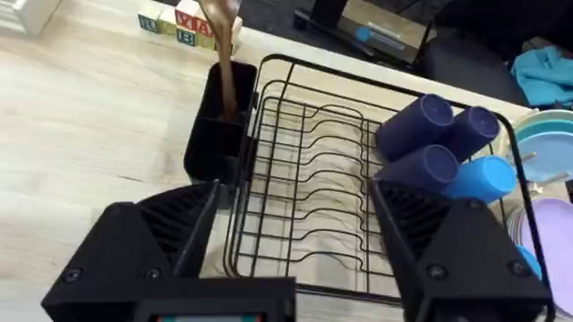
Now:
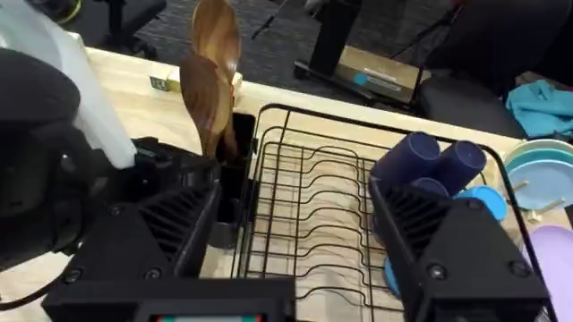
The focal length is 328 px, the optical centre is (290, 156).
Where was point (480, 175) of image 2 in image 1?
[488, 144]
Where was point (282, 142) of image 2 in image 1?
[283, 98]
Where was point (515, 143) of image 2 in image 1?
[526, 112]
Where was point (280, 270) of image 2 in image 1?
[276, 232]
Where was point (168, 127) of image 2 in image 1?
[159, 73]
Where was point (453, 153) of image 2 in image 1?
[466, 119]
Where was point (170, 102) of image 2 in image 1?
[162, 45]
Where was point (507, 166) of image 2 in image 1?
[516, 136]
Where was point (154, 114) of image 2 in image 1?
[143, 58]
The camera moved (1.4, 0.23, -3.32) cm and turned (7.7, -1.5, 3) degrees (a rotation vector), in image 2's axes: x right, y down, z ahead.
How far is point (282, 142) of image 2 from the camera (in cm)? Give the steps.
Same point in image 1: (283, 98)
Lens distortion: small
Corrected for the turn = (283, 98) rotated by (-7.7, 1.5, -3) degrees = (290, 143)
Disparity in x = 290 - 282 = 8 px, too small to triangulate
Estimated depth ≈ 58.3 cm
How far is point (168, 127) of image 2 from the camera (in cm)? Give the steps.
Same point in image 1: (159, 73)
Lens distortion: small
Corrected for the turn = (159, 73) rotated by (-7.7, 1.5, -3) degrees = (169, 126)
Disparity in x = 169 - 168 = 1 px, too small to triangulate
Estimated depth ≈ 54.9 cm
